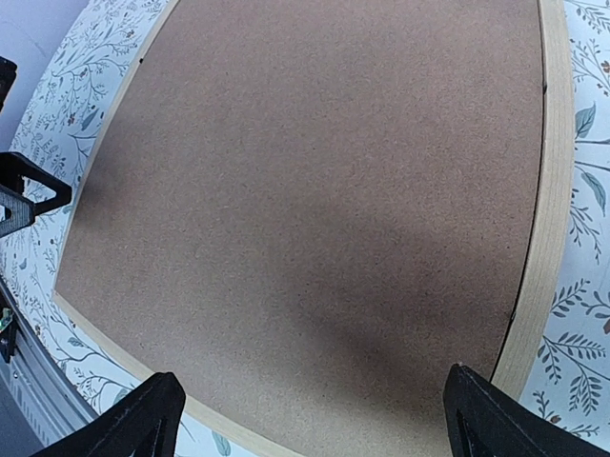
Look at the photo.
What's the depth of the surface at (x=325, y=398) in this frame? [meters] Leave out the unit. 0.145
Find the depth of the surface at (x=338, y=250). [meters] Leave out the unit. 0.158
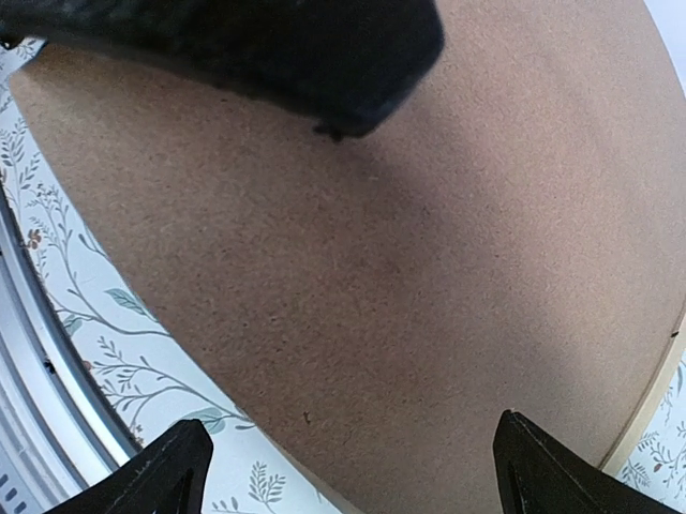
What's the depth of the surface at (x=551, y=345) in this frame? [meters] Leave out the unit. 0.177
Find the depth of the surface at (x=635, y=224). [meters] Leave out the unit. 0.201
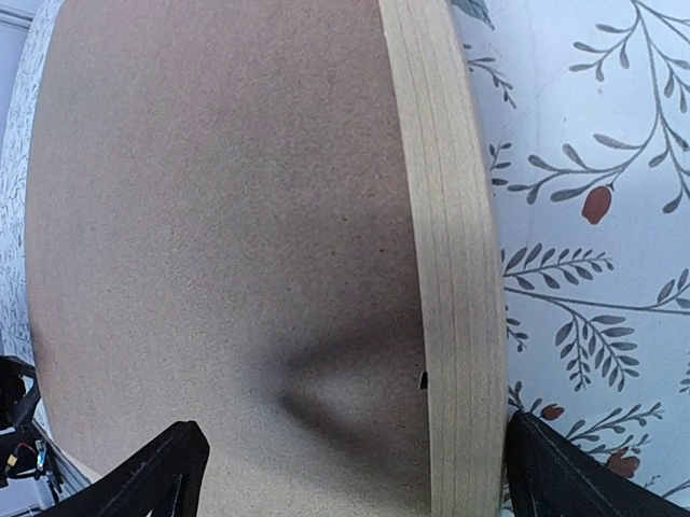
What's the depth of the surface at (x=546, y=280) in this frame? [meters] Leave out the unit. 0.091
Find the depth of the surface at (x=54, y=149). [meters] Leave out the unit. 0.194
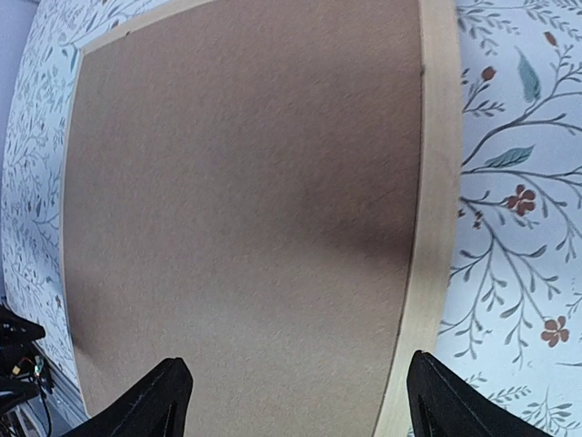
What's the depth of the surface at (x=393, y=235) in this frame? [meters] Leave out the unit. 0.140
Find the depth of the surface at (x=470, y=118). [meters] Leave out the unit. 0.136
